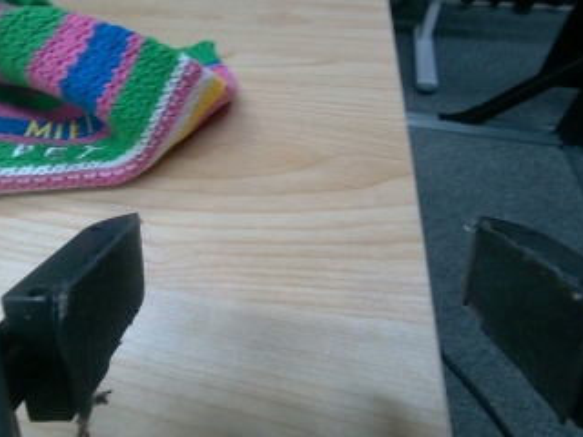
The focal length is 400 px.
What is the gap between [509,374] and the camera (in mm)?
790

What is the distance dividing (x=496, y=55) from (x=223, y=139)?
70.88 inches

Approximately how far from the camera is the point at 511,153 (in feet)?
4.08

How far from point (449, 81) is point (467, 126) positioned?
0.26 m

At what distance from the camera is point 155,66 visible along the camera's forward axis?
6.02 inches

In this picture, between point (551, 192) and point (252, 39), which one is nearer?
point (252, 39)

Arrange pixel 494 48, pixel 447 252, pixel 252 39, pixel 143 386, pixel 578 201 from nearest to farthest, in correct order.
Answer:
1. pixel 143 386
2. pixel 252 39
3. pixel 447 252
4. pixel 578 201
5. pixel 494 48

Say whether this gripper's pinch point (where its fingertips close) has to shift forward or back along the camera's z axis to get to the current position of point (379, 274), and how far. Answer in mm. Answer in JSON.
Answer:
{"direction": "forward", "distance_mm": 39}

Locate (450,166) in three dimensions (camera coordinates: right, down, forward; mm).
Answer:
(463, -152, 1189)

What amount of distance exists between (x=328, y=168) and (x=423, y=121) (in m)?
1.24

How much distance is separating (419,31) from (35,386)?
1827 mm

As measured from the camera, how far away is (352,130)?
0.21 meters

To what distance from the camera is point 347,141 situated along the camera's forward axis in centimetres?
20.6

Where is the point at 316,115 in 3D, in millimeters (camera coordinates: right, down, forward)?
(13, -57, 220)

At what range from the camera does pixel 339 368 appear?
0.414 feet

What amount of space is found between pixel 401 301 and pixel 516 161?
49.75 inches

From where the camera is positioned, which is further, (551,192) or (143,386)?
(551,192)

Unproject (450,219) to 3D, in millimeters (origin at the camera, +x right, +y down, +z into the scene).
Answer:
(409, 2, 1052)

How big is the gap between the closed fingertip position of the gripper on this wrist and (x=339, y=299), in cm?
4.1

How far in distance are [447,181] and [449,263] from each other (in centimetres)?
28.9

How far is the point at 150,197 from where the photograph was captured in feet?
0.56

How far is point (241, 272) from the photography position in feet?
0.48

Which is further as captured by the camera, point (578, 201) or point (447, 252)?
point (578, 201)

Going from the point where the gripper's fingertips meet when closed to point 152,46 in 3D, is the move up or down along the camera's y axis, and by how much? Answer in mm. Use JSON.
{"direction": "up", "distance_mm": 74}

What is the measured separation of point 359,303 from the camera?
0.468ft

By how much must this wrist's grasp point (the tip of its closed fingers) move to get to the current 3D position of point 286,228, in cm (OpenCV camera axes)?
(-0.3, -0.2, 5.1)

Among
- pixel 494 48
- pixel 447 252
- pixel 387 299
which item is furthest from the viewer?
pixel 494 48
